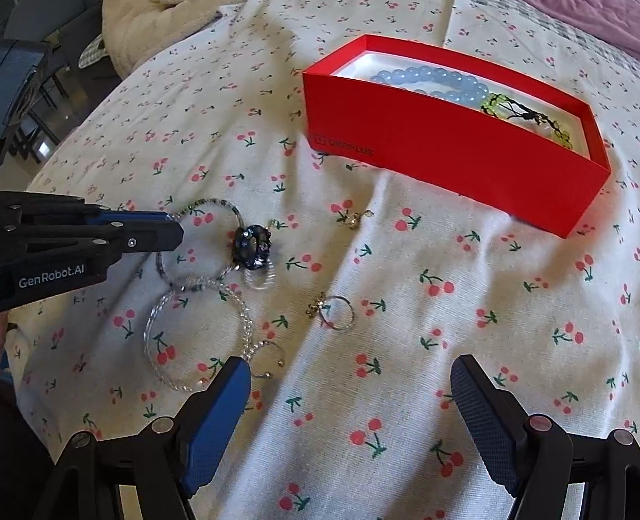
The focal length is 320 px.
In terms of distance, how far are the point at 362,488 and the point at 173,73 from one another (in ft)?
1.648

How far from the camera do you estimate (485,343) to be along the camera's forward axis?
0.430 feet

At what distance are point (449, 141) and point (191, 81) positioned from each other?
308mm

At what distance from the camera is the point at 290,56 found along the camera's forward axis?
0.255 m

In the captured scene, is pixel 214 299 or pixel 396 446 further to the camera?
pixel 214 299

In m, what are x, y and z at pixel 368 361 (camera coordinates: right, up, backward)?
(0.021, -0.045, -0.133)

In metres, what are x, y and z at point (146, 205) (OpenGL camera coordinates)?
(-0.126, 0.040, -0.203)

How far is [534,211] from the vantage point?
0.493ft

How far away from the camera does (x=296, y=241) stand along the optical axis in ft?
0.567

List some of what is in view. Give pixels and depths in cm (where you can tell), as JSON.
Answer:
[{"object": "blue bead bracelet", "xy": [432, 79]}, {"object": "charm", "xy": [317, 307], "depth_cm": 14.8}, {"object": "red box", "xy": [443, 156], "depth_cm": 15.8}]

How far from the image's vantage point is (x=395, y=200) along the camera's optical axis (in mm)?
174

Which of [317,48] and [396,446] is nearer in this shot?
[396,446]

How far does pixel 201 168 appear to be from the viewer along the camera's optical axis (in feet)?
0.692

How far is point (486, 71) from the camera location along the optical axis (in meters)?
0.174

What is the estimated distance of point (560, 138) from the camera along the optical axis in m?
0.146

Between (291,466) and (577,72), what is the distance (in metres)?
0.464

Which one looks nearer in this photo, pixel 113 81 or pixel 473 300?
pixel 473 300

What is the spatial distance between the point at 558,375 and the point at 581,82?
340mm
